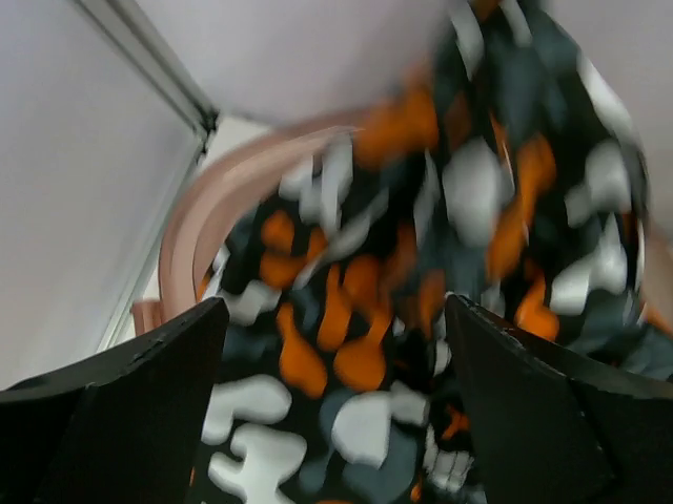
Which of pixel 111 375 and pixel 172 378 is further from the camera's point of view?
pixel 172 378

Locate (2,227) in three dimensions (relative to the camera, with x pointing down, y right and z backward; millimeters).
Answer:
(-22, -265, -320)

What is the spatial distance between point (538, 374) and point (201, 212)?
29.9 cm

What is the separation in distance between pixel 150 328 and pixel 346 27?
0.809 feet

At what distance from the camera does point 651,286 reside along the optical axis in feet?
0.87

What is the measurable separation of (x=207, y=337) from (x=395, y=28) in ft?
0.72

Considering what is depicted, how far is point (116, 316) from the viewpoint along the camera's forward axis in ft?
1.46

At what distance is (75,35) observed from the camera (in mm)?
322

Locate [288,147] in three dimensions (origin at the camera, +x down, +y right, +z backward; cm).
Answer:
(-8.5, -3.9, -32.4)

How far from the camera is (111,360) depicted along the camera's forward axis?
8.6cm

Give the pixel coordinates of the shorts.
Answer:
(400,316)

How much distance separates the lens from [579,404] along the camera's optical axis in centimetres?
6.6

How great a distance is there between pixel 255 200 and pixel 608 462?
322mm

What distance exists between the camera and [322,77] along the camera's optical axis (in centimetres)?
33.0

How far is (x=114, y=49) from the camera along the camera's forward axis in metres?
0.36

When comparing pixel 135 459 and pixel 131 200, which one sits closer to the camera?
pixel 135 459

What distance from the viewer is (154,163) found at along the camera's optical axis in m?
0.45

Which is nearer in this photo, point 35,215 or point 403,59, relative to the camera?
point 403,59
